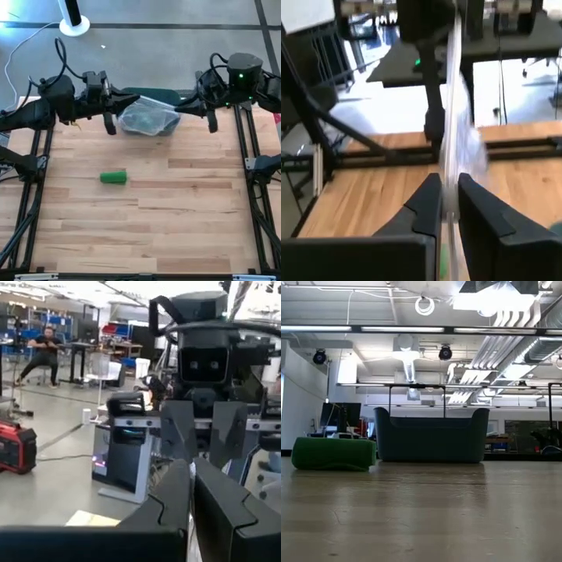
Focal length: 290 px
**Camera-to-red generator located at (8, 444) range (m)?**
about 2.61 m

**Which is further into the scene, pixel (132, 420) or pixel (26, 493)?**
pixel (26, 493)

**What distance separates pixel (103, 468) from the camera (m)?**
about 2.69 m

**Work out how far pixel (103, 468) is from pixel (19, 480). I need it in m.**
about 0.72 m

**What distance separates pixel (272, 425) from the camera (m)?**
about 0.26 m

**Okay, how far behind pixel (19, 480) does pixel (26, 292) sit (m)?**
about 2.48 m

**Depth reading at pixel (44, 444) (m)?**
about 3.37 m

